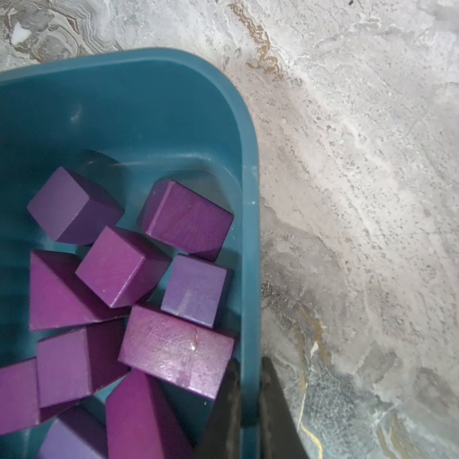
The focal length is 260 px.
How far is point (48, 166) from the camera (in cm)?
14.6
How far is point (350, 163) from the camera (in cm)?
14.8
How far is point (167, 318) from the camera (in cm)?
11.6
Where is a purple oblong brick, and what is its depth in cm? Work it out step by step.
Pixel: (181, 218)
Edges: (174, 246), (196, 193)
Apparent size = sqrt((196 - 174)**2 + (246 - 193)**2) = 57 px
Actual size ~ 2.6 cm
Depth = focal length * actual size / apparent size = 260 * 2.6 / 57 = 11.9 cm
